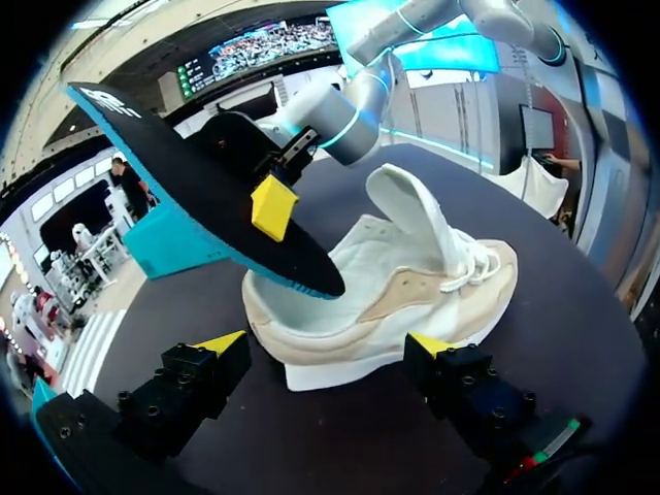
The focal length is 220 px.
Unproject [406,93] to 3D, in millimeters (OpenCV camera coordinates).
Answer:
(1848, -3730, 3857)

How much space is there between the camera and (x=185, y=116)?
17.325 feet

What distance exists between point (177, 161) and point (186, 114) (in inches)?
336.58

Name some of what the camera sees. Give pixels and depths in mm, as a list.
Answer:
- shoe [413,299]: 132 mm

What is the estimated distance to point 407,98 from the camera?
12.914 feet

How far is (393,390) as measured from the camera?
0.540ft

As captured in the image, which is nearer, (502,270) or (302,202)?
(502,270)

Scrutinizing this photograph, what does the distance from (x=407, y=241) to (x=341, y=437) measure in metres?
0.185

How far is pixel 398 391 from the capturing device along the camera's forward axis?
0.162 meters

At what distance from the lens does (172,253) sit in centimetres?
39.4

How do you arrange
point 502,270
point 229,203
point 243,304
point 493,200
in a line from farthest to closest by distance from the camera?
point 493,200 > point 243,304 > point 502,270 > point 229,203

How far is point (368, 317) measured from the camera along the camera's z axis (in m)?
0.132

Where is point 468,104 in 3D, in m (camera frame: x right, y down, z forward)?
(2.232, -2.348, 2.312)

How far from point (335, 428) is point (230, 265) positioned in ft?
1.119

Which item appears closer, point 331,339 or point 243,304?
point 331,339

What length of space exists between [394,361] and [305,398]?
0.092 metres

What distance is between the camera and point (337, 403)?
0.166 metres

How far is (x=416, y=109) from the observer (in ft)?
12.738
